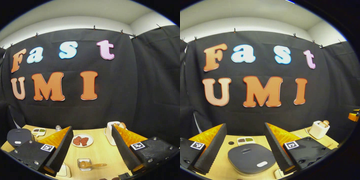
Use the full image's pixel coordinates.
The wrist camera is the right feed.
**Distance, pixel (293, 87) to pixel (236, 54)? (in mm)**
658 millimeters

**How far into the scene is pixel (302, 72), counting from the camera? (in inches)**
32 inches

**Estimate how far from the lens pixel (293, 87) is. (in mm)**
797 millimeters

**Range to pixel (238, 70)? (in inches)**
25 inches

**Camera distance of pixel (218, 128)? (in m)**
0.10 meters

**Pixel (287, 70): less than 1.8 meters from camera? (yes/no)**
yes

